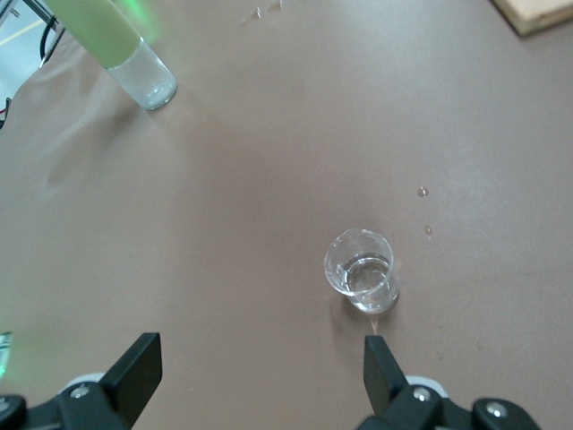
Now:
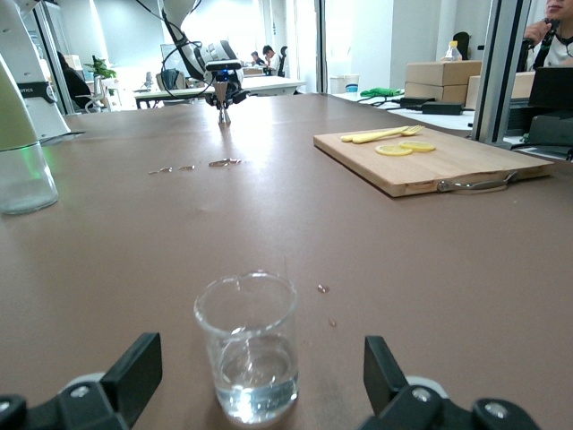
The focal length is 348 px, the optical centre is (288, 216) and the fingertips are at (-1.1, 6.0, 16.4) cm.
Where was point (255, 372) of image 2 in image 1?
[369, 278]
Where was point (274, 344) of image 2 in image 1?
[379, 261]
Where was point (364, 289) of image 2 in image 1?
[462, 191]
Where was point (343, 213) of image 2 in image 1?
[453, 74]
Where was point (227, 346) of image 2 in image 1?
[348, 267]
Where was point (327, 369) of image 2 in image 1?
[420, 274]
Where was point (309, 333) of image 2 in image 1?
[408, 240]
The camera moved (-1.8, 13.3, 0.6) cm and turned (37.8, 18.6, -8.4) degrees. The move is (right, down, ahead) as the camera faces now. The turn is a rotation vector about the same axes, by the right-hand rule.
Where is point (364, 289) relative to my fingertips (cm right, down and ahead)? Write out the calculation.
In image 1: (462, 191)
Lens distortion: small
Corrected for the turn = (462, 191) rotated by (-37.8, -18.6, 8.4) degrees = (338, 460)
Shift in y = 460 - 289 = 171 px
Pixels from centre = 460 - 216 = 244 px
Depth = (focal length * move down - pixels from centre * move ahead) / shift = (348 * 13.3 - 244 * 0.6) / 171 = (4628.4 - 146.4) / 171 = 4482 / 171 = 26.2 cm
Right of the camera = (x - centre x) * depth / focal length = (364 - 288) * 26.2 / 348 = 5.7 cm
Down from the camera = (y - centre y) * depth / focal length = (289 - 216) * 26.2 / 348 = 5.5 cm
Offset = (right, down, depth) - fingertips = (5.7, 5.5, 26.2) - (-1.1, 6.0, 16.4) = (6.8, -0.5, 9.8) cm
If I closed now, would that point be between the fingertips? no
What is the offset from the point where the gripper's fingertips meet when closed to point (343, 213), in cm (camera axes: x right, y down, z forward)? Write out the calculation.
In image 1: (453, 74)
Lens distortion: small
Corrected for the turn = (453, 74) rotated by (-37.8, -18.6, 8.4) degrees = (325, 331)
Shift in y = 331 - 213 = 118 px
Pixels from centre = 331 - 216 = 115 px
Depth = (focal length * move down - pixels from centre * move ahead) / shift = (348 * 13.3 - 115 * 0.6) / 118 = (4628.4 - 69) / 118 = 4559.4 / 118 = 38.6 cm
Right of the camera = (x - centre x) * depth / focal length = (343 - 288) * 38.6 / 348 = 6.1 cm
Down from the camera = (y - centre y) * depth / focal length = (213 - 216) * 38.6 / 348 = -0.3 cm
Offset = (right, down, depth) - fingertips = (6.1, -0.3, 38.6) - (-1.1, 6.0, 16.4) = (7.2, -6.3, 22.2) cm
If I closed now, would that point be between the fingertips? no
